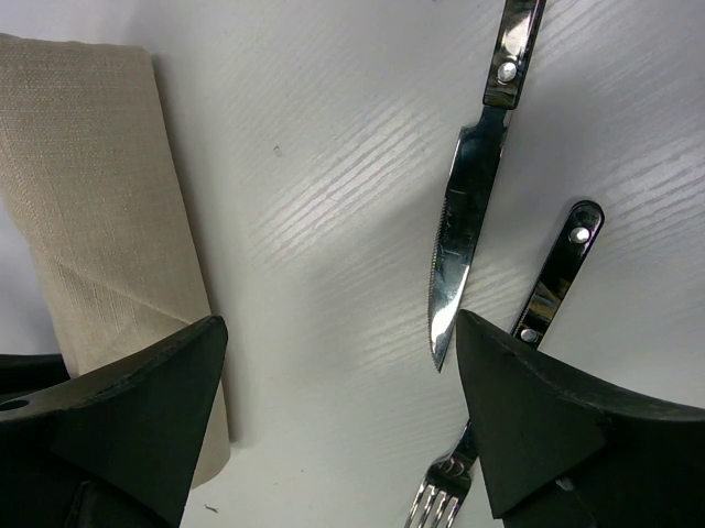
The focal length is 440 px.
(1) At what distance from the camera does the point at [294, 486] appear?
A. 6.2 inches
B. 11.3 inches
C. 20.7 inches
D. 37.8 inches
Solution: B.
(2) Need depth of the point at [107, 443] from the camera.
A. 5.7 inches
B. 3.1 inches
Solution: B.
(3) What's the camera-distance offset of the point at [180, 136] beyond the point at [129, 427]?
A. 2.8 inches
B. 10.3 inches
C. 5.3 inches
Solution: C.
